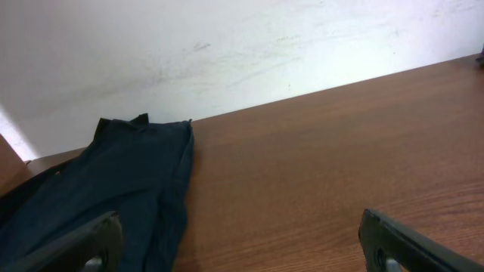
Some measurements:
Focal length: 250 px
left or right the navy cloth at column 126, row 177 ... left
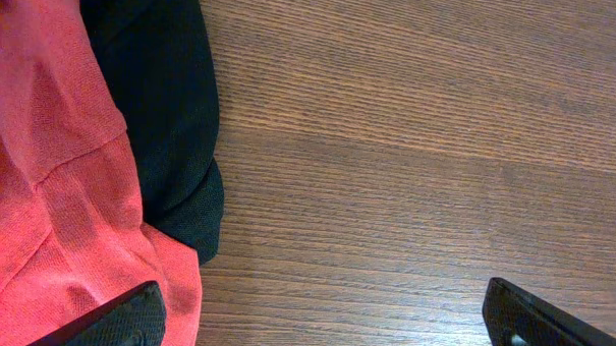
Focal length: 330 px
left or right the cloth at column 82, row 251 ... left
